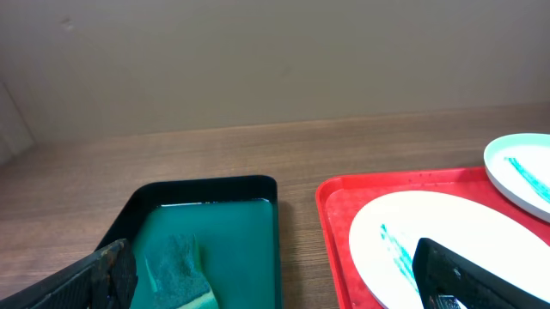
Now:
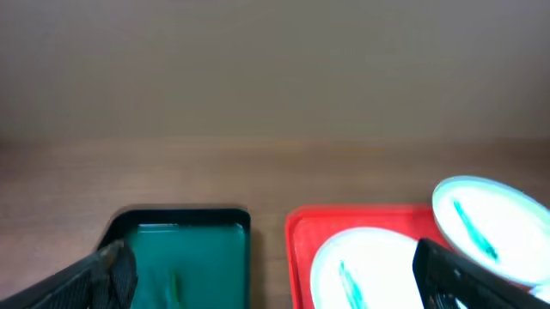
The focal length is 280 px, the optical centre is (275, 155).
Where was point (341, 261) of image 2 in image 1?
[383, 225]
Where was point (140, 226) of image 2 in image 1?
[162, 206]
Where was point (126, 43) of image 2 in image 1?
[142, 33]
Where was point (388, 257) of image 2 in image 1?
[438, 218]
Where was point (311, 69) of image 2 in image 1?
[330, 40]
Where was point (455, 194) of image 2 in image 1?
[510, 151]
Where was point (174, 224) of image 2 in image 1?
[197, 203]
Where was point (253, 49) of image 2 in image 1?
[268, 25]
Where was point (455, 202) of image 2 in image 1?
[511, 159]
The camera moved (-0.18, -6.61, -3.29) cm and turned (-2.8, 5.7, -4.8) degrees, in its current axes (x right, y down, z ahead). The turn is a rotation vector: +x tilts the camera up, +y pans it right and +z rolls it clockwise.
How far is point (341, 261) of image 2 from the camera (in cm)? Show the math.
In image 1: (383, 225)
Lens distortion: small
Corrected for the turn = (383, 225) rotated by (2.8, -5.7, 4.8) degrees = (346, 216)
Shift in y = 216 - 261 = -45 px
Pixels from centre = 216 - 155 = 61 px
Depth = (focal length · move down - pixels from centre · move ahead) / shift = (280 · (-6.61) - 61 · (-3.29)) / (-45) = (-1850.8 - (-200.69)) / (-45) = -1650.11 / (-45) = 36.7 cm
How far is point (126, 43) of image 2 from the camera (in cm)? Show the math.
In image 1: (142, 33)
Lens distortion: small
Corrected for the turn = (142, 33) rotated by (2.8, -5.7, 4.8) degrees = (115, -4)
Shift in y = -4 - 43 = -47 px
Pixels from centre = -4 - 155 = -159 px
Depth = (focal length · move down - pixels from centre · move ahead) / shift = (280 · (-6.61) - (-159) · (-3.29)) / (-47) = (-1850.8 - 523.11) / (-47) = -2373.91 / (-47) = 50.5 cm
